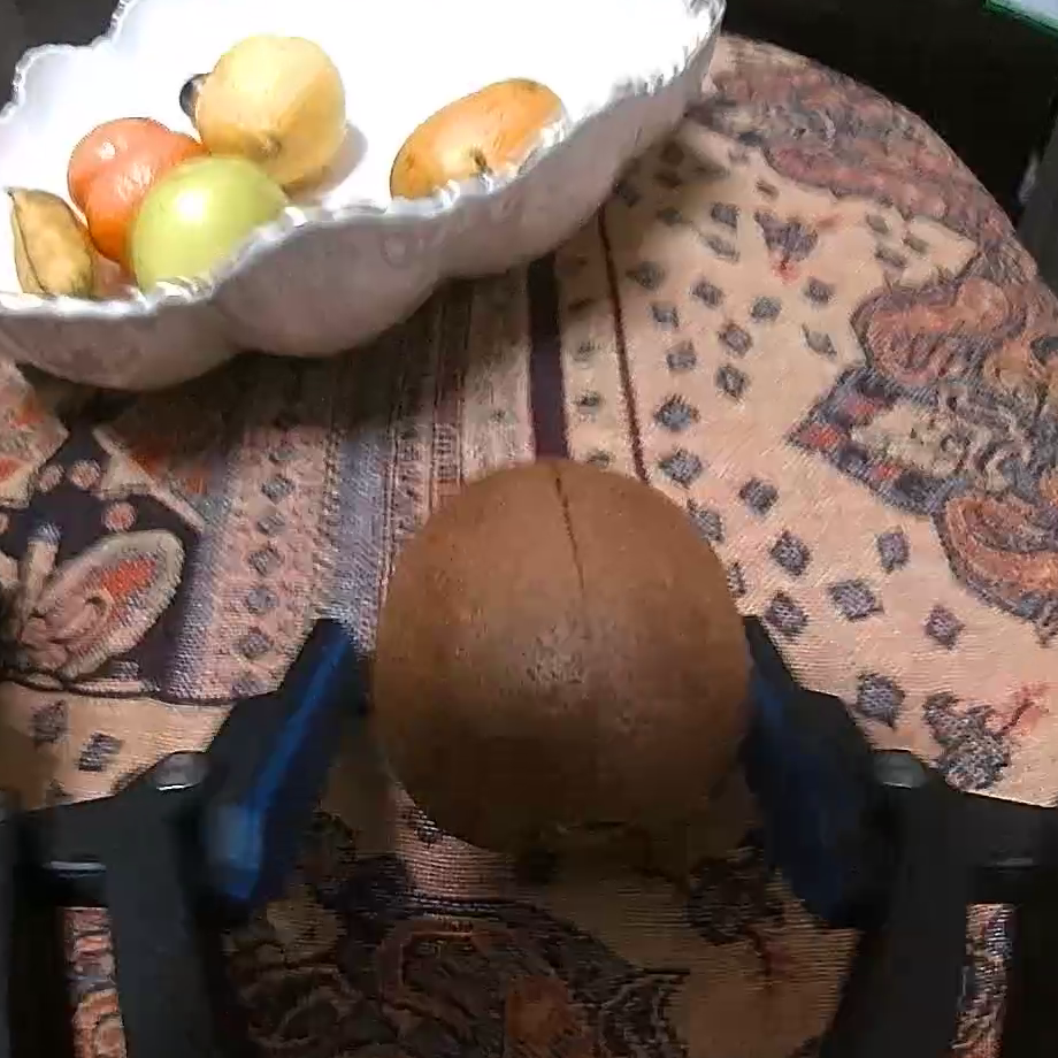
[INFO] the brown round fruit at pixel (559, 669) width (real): 2.0 inches
